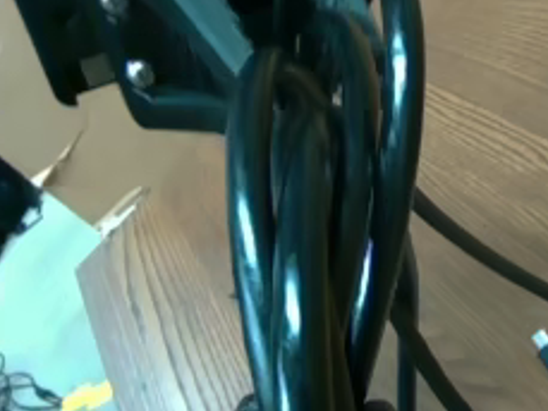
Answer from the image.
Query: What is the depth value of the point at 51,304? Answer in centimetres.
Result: 294.9 centimetres
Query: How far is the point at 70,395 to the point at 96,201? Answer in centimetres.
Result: 165.5 centimetres
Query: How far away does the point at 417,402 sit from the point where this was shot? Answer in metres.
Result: 0.523 metres
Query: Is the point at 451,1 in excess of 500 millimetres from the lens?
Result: yes
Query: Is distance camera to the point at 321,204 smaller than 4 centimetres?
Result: no
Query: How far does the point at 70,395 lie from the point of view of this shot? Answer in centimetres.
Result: 247.9 centimetres
